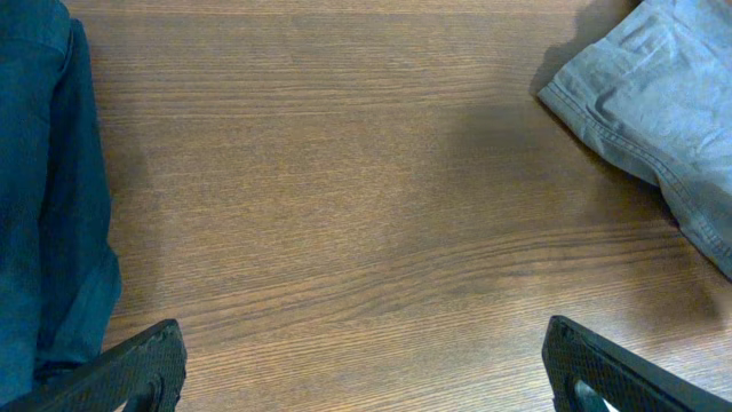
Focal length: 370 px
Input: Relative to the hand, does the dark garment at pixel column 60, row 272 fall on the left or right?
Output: Left
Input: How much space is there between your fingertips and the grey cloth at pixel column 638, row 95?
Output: About 0.404 metres
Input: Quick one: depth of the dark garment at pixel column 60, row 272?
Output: About 0.216 metres
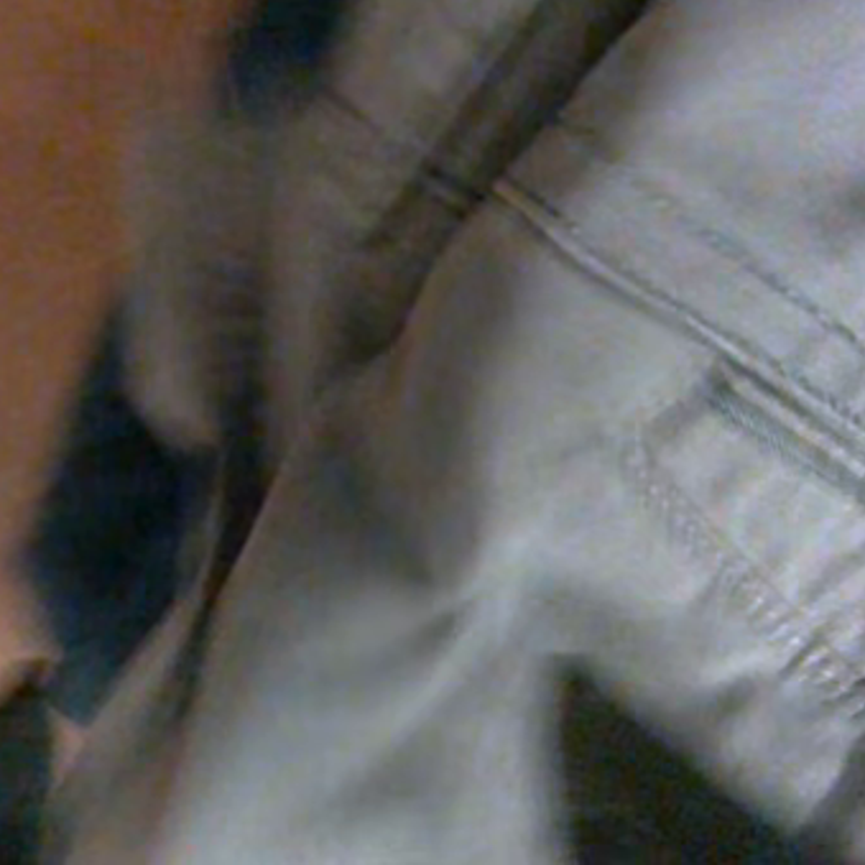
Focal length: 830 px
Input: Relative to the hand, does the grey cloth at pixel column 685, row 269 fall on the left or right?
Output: Right
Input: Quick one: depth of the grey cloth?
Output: About 0.197 metres
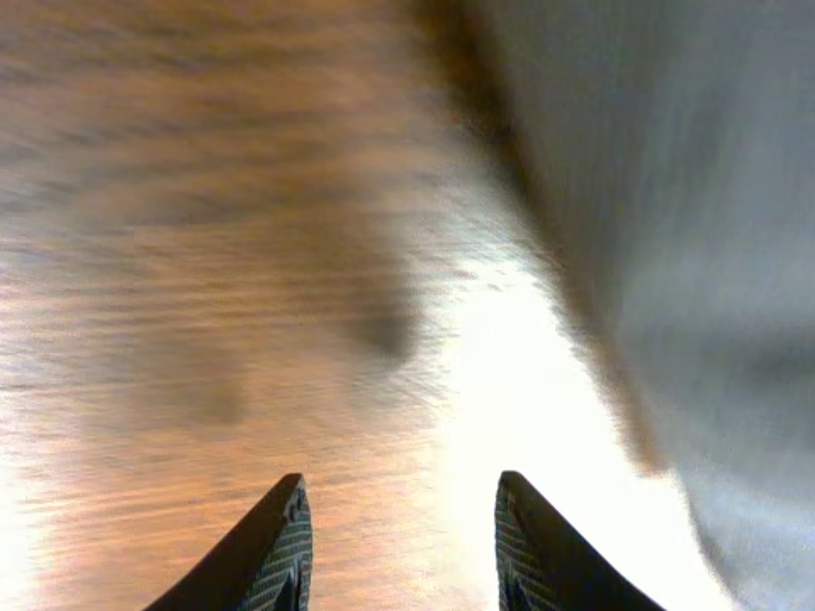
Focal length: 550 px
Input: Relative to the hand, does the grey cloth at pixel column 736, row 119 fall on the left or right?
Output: Right
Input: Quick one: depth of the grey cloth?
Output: About 0.094 metres
